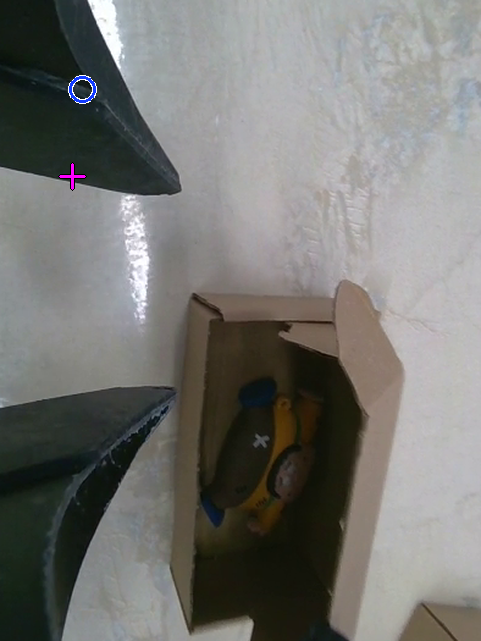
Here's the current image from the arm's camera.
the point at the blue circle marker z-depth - 0.078 metres
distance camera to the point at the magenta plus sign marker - 0.127 metres
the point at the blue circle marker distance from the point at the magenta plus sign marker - 0.052 metres
